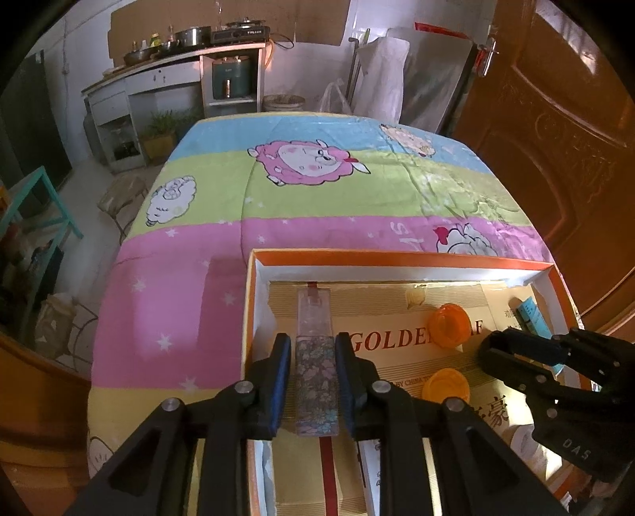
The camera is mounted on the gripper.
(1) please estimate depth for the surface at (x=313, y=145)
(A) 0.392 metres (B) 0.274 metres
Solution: (B) 0.274 metres
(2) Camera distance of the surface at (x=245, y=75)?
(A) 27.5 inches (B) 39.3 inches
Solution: (B) 39.3 inches
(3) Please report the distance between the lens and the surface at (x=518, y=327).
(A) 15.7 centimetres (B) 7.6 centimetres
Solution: (A) 15.7 centimetres
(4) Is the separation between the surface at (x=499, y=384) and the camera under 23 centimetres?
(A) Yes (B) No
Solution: (A) Yes
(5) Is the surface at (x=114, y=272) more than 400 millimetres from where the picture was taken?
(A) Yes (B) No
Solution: (B) No
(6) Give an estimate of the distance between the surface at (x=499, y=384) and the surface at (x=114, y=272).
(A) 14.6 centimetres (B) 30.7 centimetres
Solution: (B) 30.7 centimetres
